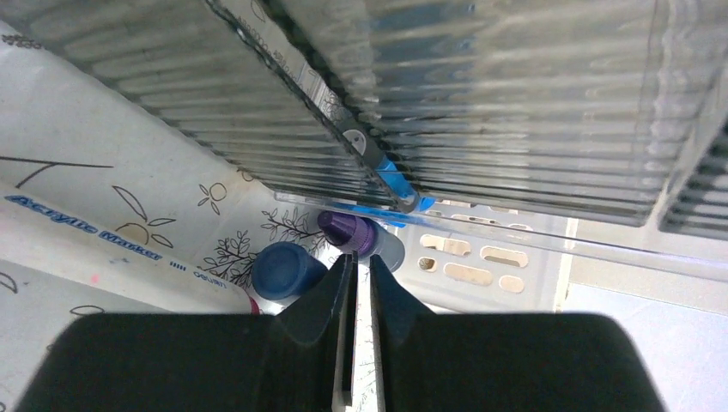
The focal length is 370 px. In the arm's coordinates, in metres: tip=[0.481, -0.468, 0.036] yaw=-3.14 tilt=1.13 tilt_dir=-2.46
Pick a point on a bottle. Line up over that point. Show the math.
Bottle: at (352, 232)
Where the gripper would land: (320, 246)
Error right in the picture: about 0.000 m
Error up in the picture: about 0.010 m
Picture right, in the arm's axes = (cos(yaw), sin(yaw)) = (cos(-3.14), sin(-3.14)) = (-1.000, -0.002)
Picture up, in the arm's axes = (-sin(yaw), cos(yaw)) = (0.002, -1.000)
Move = error right * picture right + error up * picture up = 0.000 * (-1.000, -0.002) + 0.010 * (0.002, -1.000) = (0.000, -0.010) m
Goal = tip + move = (0.481, -0.468) + (0.000, -0.010) = (0.481, -0.478) m
Distance to move = sqrt(0.000^2 + (-0.010)^2) = 0.010 m
Already lined up (within 0.02 m)? 0.010 < 0.02, so yes
